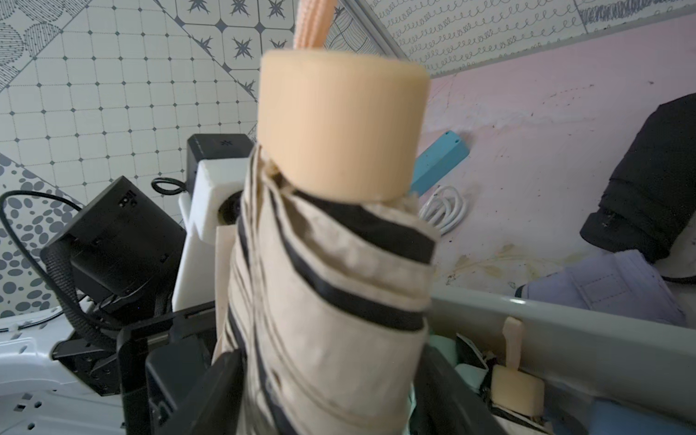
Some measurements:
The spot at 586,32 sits 51.7cm from the camera.
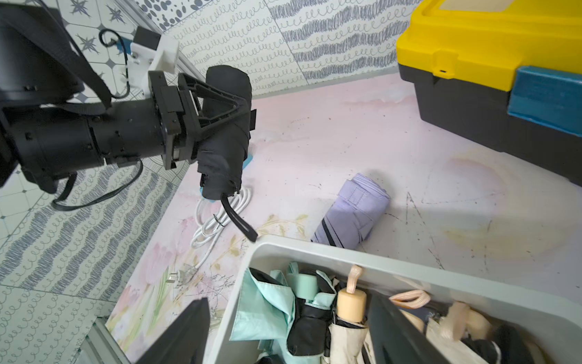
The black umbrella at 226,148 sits 26.7cm from the camera.
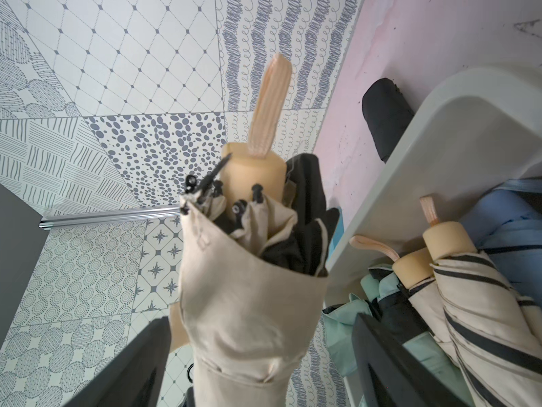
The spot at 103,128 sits 55.1cm from the camera.
